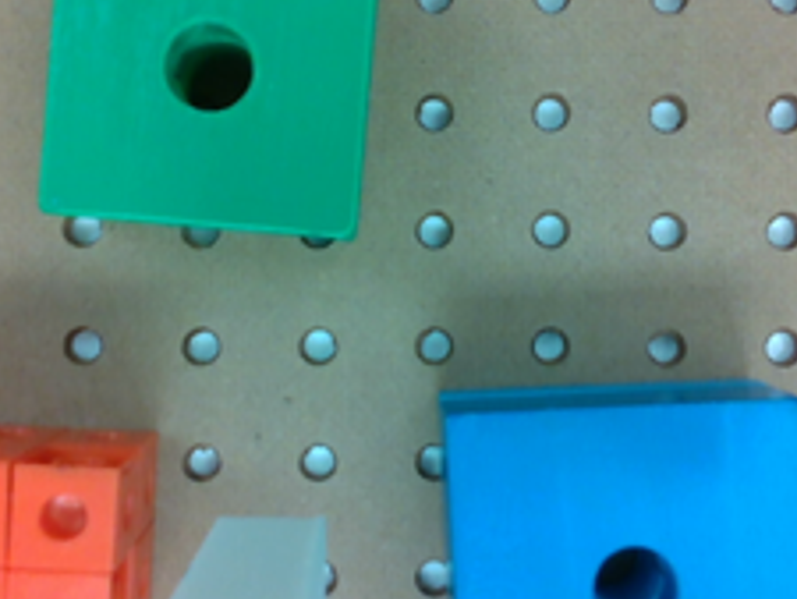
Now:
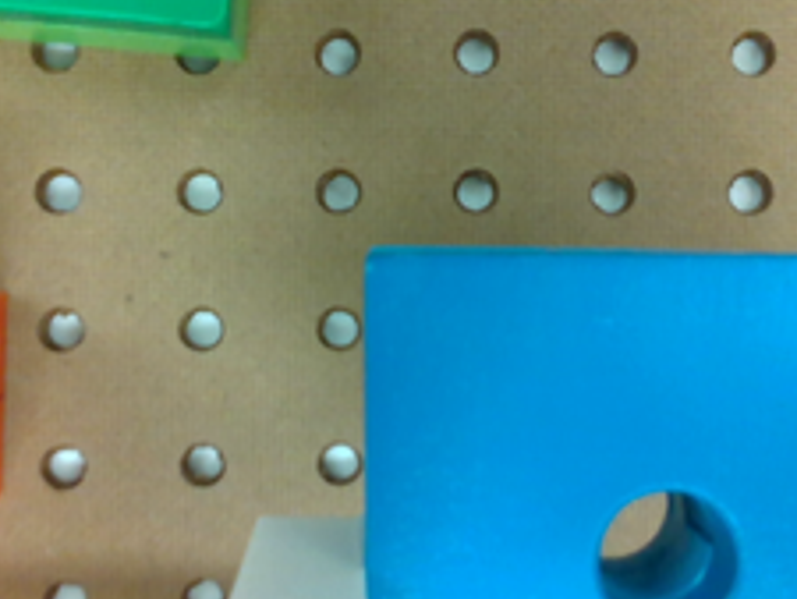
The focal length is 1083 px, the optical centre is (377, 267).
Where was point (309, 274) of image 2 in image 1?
[409, 416]
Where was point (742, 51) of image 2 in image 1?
[776, 227]
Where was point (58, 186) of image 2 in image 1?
[199, 340]
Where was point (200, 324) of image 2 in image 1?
[315, 457]
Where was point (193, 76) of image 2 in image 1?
[313, 250]
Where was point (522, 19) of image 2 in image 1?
[589, 202]
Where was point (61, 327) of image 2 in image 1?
[201, 460]
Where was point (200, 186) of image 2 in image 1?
[317, 340]
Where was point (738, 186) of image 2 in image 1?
[773, 342]
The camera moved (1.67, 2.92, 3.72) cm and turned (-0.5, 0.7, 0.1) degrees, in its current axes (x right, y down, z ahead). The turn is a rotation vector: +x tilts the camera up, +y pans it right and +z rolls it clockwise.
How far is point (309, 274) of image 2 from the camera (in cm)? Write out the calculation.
Match in image 1: (409, 416)
Lens distortion: small
With the camera's turn undone = (409, 416) rotated by (0.5, -0.7, -0.1) degrees = (396, 406)
Parallax in y = 406 - 274 = 132 px
Pixels from centre = 406 - 267 = 139 px
Depth = (focal length * move down - pixels from centre * move ahead) / parallax = (1083 * 2.92 - 139 * 3.72) / 132 = (3162.36 - 517.08) / 132 = 2645.28 / 132 = 20.0 cm
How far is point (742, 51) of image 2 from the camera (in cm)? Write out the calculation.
Match in image 1: (776, 227)
Lens distortion: small
With the camera's turn undone = (776, 227) rotated by (0.5, -0.7, -0.1) degrees = (761, 217)
Parallax in y = 217 - 51 = 166 px
Pixels from centre = 217 - 267 = -50 px
Depth = (focal length * move down - pixels from centre * move ahead) / parallax = (1083 * 2.92 - (-50) * 3.72) / 166 = (3162.36 - (-186)) / 166 = 3348.36 / 166 = 20.2 cm
